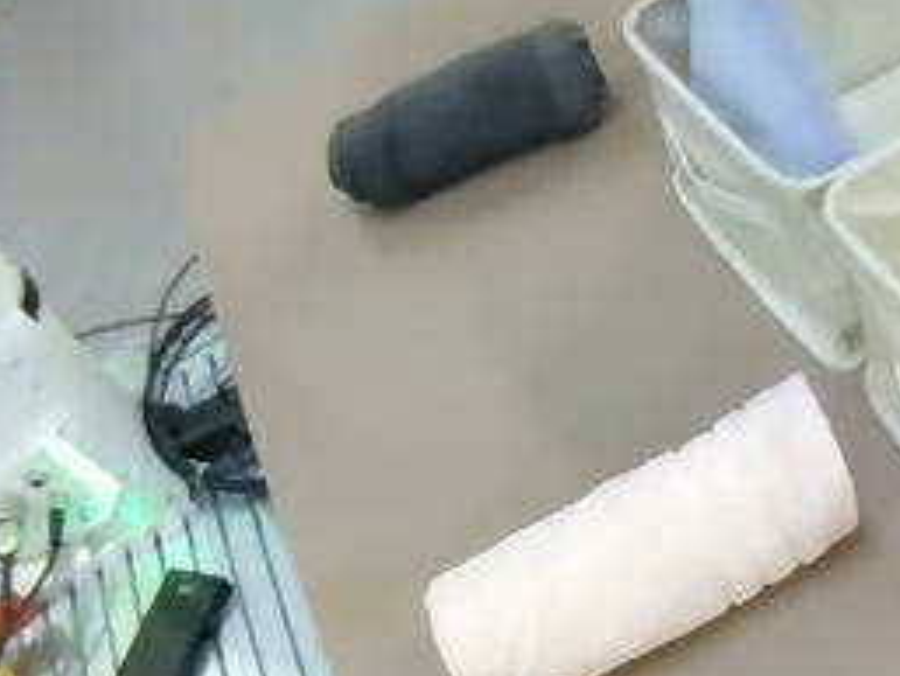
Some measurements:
> Is it untrue that the white roll at column 677, row 541 is not right of the dark grey roll at column 513, row 96?
Yes
> To slide the white roll at column 677, row 541 away from the dark grey roll at column 513, row 96, which way do I push it, right or left, from the camera's view?
Right
